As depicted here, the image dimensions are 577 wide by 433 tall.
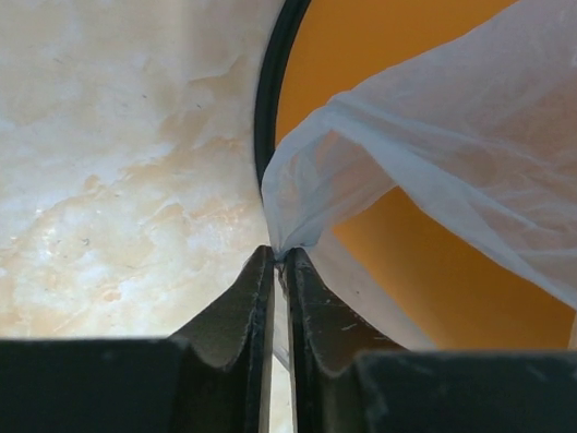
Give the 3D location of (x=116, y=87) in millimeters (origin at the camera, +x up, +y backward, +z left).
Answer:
(50, -180, 67)

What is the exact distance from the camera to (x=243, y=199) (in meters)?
0.226

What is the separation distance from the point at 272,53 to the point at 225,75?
0.024 metres

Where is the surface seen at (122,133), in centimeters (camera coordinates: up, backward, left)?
(3.3, -18.7, 6.7)

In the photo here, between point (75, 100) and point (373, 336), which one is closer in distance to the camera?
point (373, 336)

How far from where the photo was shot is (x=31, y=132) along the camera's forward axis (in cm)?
17.1

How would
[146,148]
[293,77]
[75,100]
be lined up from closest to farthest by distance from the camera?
[75,100] < [146,148] < [293,77]

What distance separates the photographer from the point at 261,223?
0.775 ft

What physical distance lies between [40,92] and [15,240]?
0.059m

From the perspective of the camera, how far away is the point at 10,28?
6.15 inches

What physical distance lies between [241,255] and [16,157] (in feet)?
0.362

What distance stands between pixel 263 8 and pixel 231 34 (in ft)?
0.060

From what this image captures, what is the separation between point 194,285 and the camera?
230 mm

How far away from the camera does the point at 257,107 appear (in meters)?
0.213

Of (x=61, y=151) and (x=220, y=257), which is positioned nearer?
(x=61, y=151)

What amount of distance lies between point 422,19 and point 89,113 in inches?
5.90

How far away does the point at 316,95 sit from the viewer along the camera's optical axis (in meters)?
0.219

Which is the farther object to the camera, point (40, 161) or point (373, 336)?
point (40, 161)

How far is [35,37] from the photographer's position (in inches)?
6.33

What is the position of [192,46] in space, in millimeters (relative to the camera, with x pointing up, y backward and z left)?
(70, -189, 39)

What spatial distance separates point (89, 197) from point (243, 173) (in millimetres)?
69

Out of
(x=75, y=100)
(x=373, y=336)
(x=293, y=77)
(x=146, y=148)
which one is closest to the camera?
(x=373, y=336)

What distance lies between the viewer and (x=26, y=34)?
159mm
